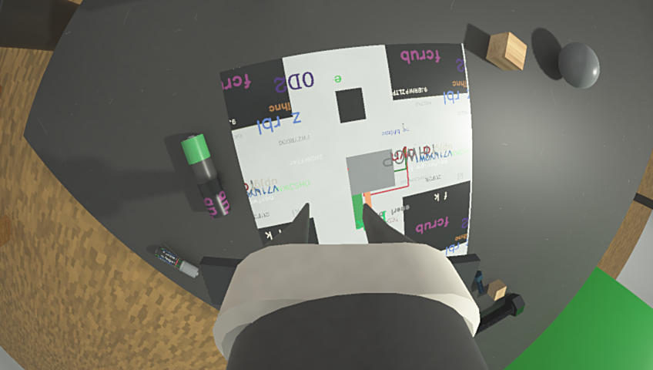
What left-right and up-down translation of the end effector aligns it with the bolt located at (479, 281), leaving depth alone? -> Right 0.185 m and down 0.144 m
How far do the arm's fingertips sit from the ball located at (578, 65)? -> 0.307 m
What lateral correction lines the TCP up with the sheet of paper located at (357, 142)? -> Right 0.021 m
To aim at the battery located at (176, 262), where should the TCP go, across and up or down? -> Left 0.143 m and down 0.074 m
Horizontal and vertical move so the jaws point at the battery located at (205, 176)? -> Left 0.095 m and up 0.008 m
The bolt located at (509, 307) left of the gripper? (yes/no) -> No
